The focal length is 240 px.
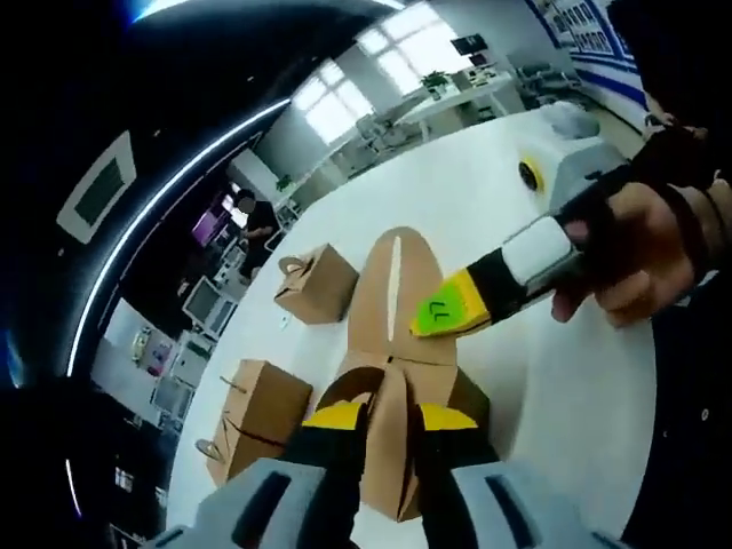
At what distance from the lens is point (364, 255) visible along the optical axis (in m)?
0.45

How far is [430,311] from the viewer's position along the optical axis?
130 mm

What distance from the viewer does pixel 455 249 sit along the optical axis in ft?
1.01

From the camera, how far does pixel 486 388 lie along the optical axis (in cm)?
18.0

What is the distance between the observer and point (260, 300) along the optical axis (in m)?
0.72

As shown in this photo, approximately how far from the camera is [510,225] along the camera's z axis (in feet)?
0.89

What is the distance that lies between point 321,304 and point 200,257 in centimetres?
513.4

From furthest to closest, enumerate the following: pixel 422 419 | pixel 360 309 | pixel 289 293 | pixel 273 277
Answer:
1. pixel 273 277
2. pixel 289 293
3. pixel 360 309
4. pixel 422 419

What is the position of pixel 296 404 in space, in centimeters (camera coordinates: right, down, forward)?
(-11.7, 14.8, 28.3)

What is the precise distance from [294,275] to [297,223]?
31.79 inches

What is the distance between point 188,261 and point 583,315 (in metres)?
5.44

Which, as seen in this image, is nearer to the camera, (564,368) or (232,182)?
(564,368)

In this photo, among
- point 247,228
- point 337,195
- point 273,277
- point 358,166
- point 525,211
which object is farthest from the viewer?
point 358,166

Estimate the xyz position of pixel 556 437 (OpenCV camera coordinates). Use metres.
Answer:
(0.125, 0.105, 0.119)

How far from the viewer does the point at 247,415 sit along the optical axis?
0.739 ft

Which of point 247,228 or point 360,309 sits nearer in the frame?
point 360,309

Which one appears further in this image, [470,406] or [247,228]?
[247,228]

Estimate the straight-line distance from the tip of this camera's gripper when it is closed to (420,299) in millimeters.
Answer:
59

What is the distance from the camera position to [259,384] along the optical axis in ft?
0.81

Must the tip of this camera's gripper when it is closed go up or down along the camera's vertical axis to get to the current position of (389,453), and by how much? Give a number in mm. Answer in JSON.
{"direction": "down", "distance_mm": 38}

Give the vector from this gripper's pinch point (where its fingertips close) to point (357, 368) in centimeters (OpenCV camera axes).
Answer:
(-1.6, 0.2, 3.8)

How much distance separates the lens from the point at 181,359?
2048 mm

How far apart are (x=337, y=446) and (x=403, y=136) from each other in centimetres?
477.4

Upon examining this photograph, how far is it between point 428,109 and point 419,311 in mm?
2151

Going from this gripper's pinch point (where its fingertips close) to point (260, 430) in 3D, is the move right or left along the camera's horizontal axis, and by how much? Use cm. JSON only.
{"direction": "left", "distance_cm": 14.9}

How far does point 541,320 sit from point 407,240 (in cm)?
14.0

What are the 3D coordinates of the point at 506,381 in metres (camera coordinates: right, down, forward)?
(0.101, 0.073, 0.173)
